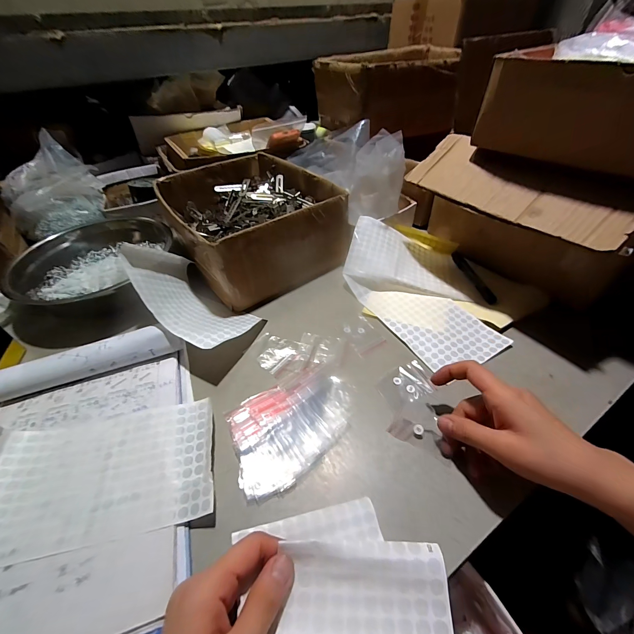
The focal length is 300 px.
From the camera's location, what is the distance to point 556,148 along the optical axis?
412 mm

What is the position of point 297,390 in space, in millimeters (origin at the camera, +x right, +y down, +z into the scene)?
(-25, 91, 375)

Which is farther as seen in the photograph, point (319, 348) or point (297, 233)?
point (297, 233)

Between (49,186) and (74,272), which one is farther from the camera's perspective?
(49,186)

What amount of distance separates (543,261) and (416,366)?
0.271m

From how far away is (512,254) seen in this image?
502 mm

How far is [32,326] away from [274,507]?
0.471m

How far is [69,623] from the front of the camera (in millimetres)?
232

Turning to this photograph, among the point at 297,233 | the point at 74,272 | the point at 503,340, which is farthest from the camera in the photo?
the point at 74,272

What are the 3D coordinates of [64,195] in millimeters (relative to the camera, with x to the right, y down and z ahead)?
(-525, -253, 629)

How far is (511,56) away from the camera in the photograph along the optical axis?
0.352 meters

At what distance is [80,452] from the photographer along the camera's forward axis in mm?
326

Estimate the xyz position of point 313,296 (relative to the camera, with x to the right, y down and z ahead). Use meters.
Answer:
(-0.005, -0.035, 0.505)

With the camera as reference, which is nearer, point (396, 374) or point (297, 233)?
point (396, 374)

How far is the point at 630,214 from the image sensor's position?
12.77 inches

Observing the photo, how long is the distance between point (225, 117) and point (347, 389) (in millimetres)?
790

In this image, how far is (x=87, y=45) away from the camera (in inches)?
24.28

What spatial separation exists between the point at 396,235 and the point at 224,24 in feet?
2.118

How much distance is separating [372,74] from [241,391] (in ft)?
2.048

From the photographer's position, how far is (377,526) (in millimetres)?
268

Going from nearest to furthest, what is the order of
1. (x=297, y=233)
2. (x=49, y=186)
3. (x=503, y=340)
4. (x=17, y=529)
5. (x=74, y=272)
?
(x=17, y=529)
(x=503, y=340)
(x=297, y=233)
(x=74, y=272)
(x=49, y=186)

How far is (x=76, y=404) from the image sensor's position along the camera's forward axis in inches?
14.22

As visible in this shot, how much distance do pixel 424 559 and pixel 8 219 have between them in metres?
0.873
